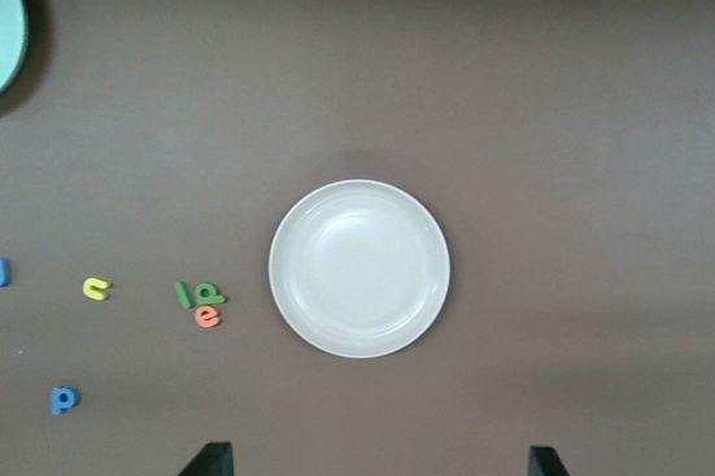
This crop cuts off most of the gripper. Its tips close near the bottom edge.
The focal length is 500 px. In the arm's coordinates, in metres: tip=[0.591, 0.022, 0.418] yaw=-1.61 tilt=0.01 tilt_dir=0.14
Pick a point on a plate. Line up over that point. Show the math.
Plate: at (358, 260)
Going straight down, the gripper lands at: (406, 288)
Offset right in the image ≈ -0.054 m
Offset up in the image ≈ 0.033 m
Image right, in the arm's axes = (cos(yaw), sin(yaw)) = (cos(-1.61), sin(-1.61)) = (-0.039, -0.999)
Image up, in the arm's axes = (-sin(yaw), cos(yaw)) = (0.999, -0.039)
Move = offset right · image right + offset up · image up = -0.054 · (-0.039, -0.999) + 0.033 · (0.999, -0.039) = (0.035, 0.053) m
Goal = tip + move = (0.591, 0.022) + (0.035, 0.053) = (0.626, 0.075) m
Length of the move = √(0.035² + 0.053²) = 0.064 m
Lined up before moving (within 0.02 m)? 0.064 ≥ 0.02, so no
